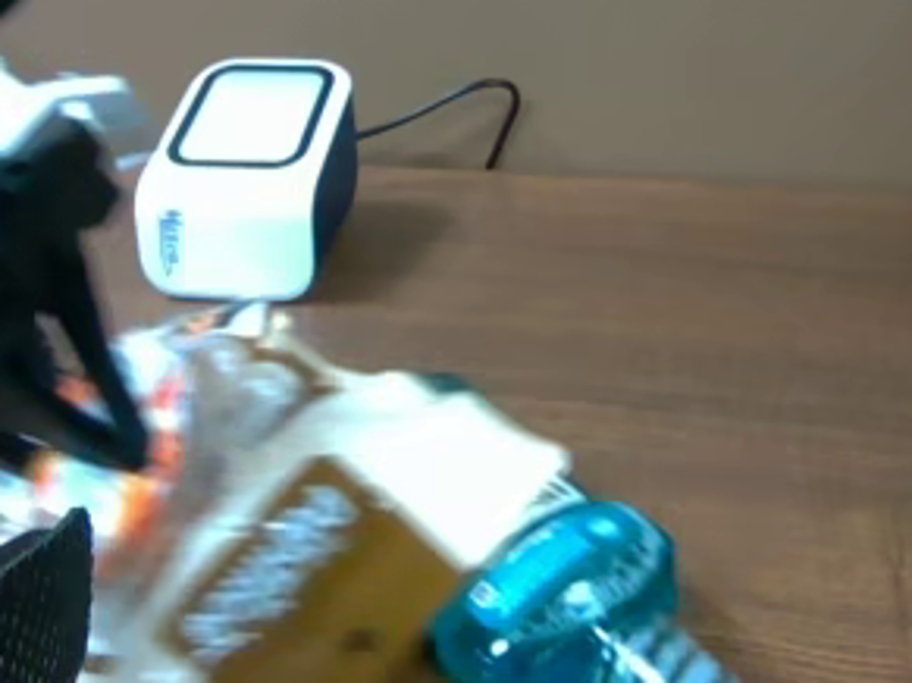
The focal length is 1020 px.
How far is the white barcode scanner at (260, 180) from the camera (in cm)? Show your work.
Real size ≈ 10.5 cm
Opposite edges: (139, 180), (355, 180)
Size in pixels = 355 - 139 = 216 px
Distance = focal length * real size / size in pixels = 1020 * 10.5 / 216 = 49.6 cm
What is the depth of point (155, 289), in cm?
50.9
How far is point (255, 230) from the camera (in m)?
0.482
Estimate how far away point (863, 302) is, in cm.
49.7
